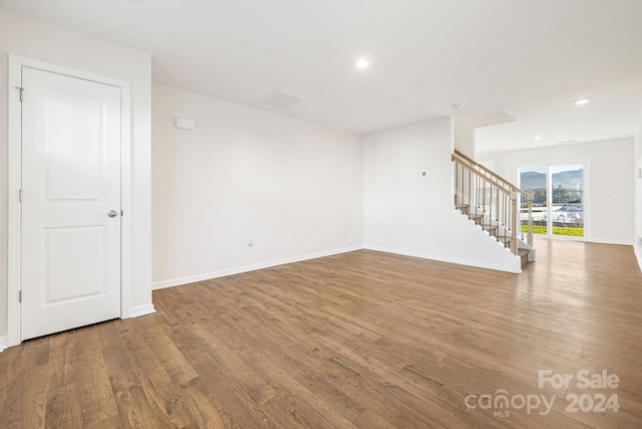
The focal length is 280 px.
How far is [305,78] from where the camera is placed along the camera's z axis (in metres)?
3.42

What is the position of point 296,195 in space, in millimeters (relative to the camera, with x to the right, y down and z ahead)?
(-451, -350, 5137)

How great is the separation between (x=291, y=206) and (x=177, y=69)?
2.64 metres

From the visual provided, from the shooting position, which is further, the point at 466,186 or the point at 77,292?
the point at 466,186

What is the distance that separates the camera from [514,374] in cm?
178

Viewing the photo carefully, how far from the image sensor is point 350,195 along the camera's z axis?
243 inches

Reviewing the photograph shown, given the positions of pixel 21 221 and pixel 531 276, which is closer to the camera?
pixel 21 221

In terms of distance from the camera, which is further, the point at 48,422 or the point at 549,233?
the point at 549,233

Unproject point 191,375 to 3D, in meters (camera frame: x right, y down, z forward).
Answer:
(-0.83, 1.03, 1.80)

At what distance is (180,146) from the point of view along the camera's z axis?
3.74 m

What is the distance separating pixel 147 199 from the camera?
279 centimetres

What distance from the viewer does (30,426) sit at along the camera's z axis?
139cm

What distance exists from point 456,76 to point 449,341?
9.57ft

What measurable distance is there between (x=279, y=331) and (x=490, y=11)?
122 inches

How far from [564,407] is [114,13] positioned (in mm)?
4008

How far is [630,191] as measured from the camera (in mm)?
6773

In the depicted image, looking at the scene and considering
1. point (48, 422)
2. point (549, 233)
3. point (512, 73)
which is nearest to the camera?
point (48, 422)

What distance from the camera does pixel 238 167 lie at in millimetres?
4328

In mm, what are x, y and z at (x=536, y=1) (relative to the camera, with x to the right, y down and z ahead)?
(1589, -1571, 2068)

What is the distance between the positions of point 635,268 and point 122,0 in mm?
7396

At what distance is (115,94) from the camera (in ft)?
8.59

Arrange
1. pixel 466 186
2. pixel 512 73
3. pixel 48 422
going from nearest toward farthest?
pixel 48 422 < pixel 512 73 < pixel 466 186

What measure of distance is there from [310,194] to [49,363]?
13.4 ft
